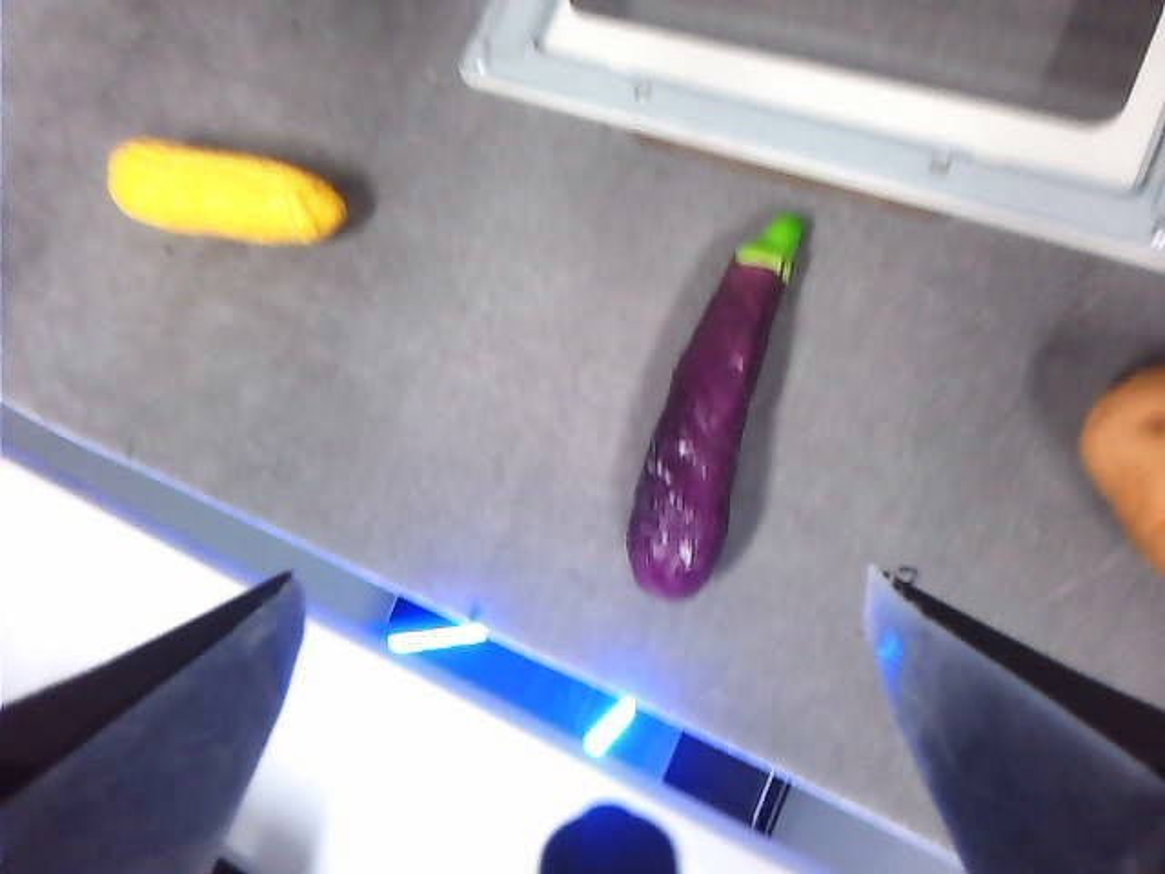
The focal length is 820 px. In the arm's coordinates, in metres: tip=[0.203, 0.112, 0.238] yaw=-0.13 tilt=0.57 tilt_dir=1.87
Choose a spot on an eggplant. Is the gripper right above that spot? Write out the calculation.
Eggplant: pixel (712, 423)
Going straight down, the gripper lands at: (731, 569)
Error right in the picture ≈ -0.004 m
Error up in the picture ≈ 0.059 m
Picture right, in the arm's axes = (cos(yaw), sin(yaw)) = (cos(-0.13), sin(-0.13)) = (0.992, -0.130)
Picture up, in the arm's axes = (-sin(yaw), cos(yaw)) = (0.130, 0.992)
Move = error right · picture right + error up · picture up = -0.004 · (0.992, -0.130) + 0.059 · (0.130, 0.992) = (0.004, 0.059) m
New position = tip + move = (0.203, 0.112) + (0.004, 0.059) = (0.207, 0.171) m
Distance to move = √(0.004² + 0.059²) = 0.059 m
Lined up (within 0.02 m)? 0.059 ≥ 0.02, so no
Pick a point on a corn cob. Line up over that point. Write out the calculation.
Corn cob: pixel (226, 190)
Going straight down, the gripper lands at: (731, 569)
Error right in the picture ≈ -0.234 m
Error up in the picture ≈ 0.178 m
Picture right, in the arm's axes = (cos(yaw), sin(yaw)) = (cos(-0.13), sin(-0.13)) = (0.992, -0.130)
Picture up, in the arm's axes = (-sin(yaw), cos(yaw)) = (0.130, 0.992)
Move = error right · picture right + error up · picture up = -0.234 · (0.992, -0.130) + 0.178 · (0.130, 0.992) = (-0.209, 0.207) m
New position = tip + move = (0.203, 0.112) + (-0.209, 0.207) = (-0.006, 0.319) m
Distance to move = √((-0.209)² + 0.207²) = 0.294 m
Lined up to begin with (within 0.02 m)? 0.294 ≥ 0.02, so no
